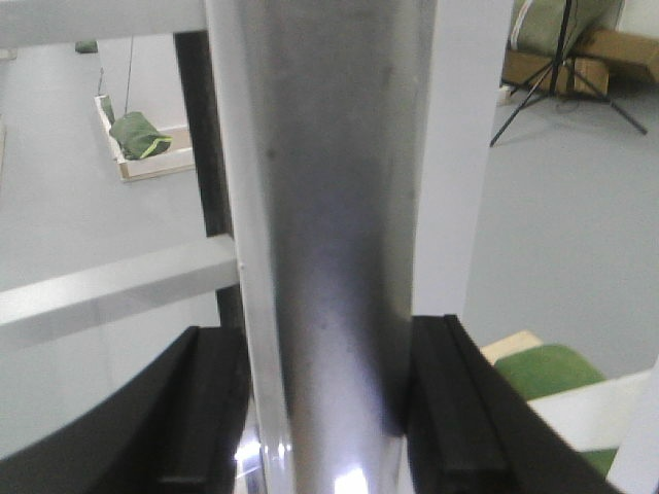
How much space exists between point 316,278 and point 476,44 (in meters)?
0.189

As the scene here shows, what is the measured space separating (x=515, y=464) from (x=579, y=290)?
5.449 ft

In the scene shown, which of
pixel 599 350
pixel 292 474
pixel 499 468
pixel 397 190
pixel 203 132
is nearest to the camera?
pixel 499 468

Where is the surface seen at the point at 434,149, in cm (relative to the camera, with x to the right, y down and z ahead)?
(6.0, -4.0, 26.5)

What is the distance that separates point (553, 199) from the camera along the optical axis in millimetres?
2043

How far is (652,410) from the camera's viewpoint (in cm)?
49.5

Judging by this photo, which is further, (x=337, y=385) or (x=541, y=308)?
(x=541, y=308)

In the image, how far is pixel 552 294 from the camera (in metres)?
1.532

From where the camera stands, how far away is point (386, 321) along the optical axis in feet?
0.326

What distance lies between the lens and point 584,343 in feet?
4.437

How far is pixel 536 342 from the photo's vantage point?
53.59 inches

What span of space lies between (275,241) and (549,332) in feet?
4.859

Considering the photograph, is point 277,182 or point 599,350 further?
point 599,350

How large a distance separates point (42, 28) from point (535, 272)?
167.5 centimetres

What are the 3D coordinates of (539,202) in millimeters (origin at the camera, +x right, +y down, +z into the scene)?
(874, -95, 2025)

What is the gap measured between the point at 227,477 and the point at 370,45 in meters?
0.076

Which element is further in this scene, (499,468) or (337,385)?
(337,385)

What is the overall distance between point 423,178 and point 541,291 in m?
1.434

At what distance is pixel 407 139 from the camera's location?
0.293ft

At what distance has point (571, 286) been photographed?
1.561m

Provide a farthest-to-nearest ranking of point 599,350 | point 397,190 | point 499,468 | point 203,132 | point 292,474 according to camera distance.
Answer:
point 599,350 > point 203,132 > point 292,474 > point 397,190 > point 499,468

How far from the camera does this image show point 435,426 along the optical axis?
0.265 feet

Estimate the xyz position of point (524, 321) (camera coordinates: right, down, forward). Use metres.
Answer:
(0.582, 0.270, 1.444)
